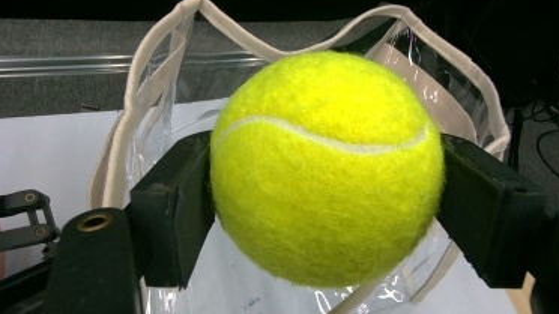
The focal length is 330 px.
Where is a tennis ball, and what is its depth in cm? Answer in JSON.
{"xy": [326, 169], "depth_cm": 6.8}
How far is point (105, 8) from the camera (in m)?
1.11
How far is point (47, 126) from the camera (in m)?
0.34
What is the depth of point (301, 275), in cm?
7.6
